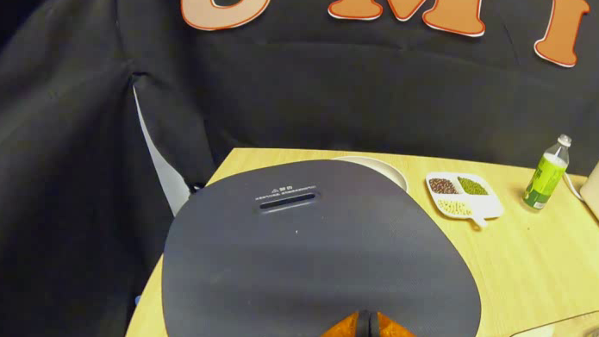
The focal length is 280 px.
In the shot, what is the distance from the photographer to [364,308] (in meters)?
0.134

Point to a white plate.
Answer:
(383,168)

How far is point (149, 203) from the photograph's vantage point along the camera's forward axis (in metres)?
0.937

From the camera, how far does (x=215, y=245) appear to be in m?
0.178

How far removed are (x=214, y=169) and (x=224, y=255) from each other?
897 mm

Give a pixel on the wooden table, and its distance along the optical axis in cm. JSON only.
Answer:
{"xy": [552, 264], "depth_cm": 30.6}

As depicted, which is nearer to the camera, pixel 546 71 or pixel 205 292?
pixel 205 292

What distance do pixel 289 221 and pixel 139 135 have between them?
2.918 ft

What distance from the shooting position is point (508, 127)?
57.5 cm

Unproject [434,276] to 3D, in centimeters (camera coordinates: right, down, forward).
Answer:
(8.4, 7.7, 14.6)

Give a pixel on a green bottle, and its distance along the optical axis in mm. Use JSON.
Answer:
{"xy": [545, 173], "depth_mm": 396}

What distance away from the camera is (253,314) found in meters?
0.137

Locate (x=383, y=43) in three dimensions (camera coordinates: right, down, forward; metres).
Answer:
(0.170, -0.333, 0.554)

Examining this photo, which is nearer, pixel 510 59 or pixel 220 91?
pixel 510 59

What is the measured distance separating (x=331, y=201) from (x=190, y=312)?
0.137 metres

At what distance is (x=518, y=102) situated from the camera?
526 millimetres

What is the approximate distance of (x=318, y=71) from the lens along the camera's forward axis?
0.643 m

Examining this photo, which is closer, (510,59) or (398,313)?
(398,313)

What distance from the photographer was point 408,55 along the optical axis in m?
0.556

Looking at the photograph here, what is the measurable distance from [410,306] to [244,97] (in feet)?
2.379
